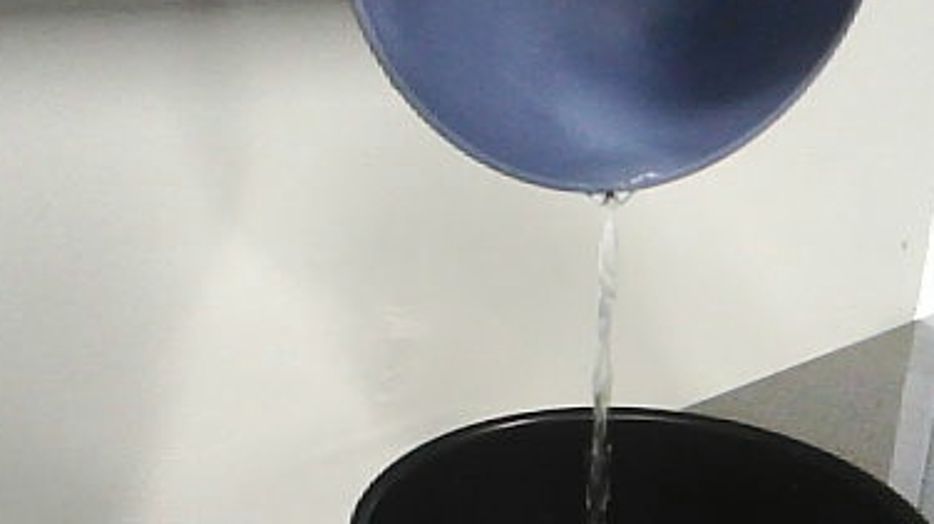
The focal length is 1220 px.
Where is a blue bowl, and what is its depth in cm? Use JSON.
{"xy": [557, 26], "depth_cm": 36.6}
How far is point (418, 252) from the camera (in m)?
0.583
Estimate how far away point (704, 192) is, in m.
0.707
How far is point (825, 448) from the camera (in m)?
0.732
